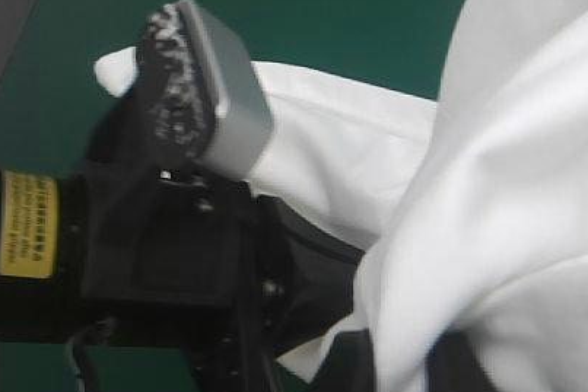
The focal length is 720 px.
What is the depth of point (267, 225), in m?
0.254
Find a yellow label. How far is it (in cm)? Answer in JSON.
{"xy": [29, 225], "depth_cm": 22.1}
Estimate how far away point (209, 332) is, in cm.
24.6
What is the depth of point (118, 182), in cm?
21.9
